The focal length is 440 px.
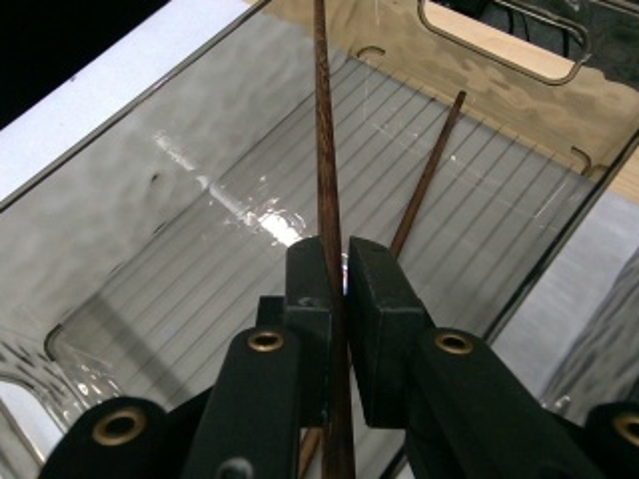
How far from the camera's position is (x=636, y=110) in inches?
7.72

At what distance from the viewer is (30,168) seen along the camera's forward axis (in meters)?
0.251

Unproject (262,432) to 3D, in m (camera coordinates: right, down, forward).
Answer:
(-0.007, 0.023, 0.050)

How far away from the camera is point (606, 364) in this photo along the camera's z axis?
0.470 feet

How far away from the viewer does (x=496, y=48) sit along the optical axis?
23.0 cm

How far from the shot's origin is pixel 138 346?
0.199 m

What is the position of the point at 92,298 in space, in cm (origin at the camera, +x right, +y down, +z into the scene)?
(-11.4, 3.0, 21.0)

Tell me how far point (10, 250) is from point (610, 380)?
0.210 meters

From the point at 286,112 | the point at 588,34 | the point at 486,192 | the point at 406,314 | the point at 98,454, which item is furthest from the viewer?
the point at 286,112

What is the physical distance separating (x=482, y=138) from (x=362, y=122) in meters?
0.065

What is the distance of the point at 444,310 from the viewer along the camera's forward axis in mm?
201

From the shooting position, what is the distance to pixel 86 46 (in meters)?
0.354

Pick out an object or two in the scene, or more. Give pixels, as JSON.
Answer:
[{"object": "thin brown chopstick", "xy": [326, 150]}]

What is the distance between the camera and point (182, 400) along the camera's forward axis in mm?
187

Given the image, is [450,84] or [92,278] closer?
[92,278]

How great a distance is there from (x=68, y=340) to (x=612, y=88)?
0.276 meters

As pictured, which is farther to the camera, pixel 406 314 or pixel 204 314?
pixel 204 314

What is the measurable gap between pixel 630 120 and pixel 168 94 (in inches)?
7.97
